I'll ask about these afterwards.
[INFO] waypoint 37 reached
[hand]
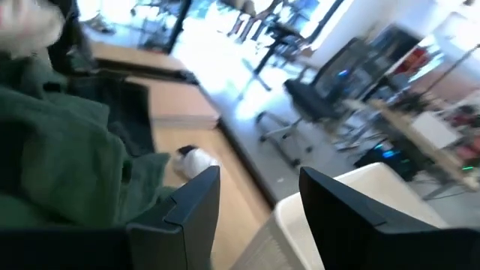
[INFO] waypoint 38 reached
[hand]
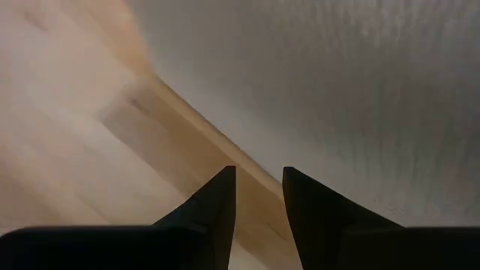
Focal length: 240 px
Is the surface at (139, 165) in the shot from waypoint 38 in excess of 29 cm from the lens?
No.
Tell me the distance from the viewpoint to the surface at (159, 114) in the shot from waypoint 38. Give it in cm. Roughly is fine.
It's 21 cm away.
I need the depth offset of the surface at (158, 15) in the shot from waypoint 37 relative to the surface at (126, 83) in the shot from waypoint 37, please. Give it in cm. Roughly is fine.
Looks like 242 cm.
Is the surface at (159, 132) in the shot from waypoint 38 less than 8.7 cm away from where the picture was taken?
No.
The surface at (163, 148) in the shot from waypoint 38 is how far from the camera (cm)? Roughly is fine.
20 cm or so.
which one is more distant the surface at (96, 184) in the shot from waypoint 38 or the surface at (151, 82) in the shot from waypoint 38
Looks like the surface at (151, 82) in the shot from waypoint 38.
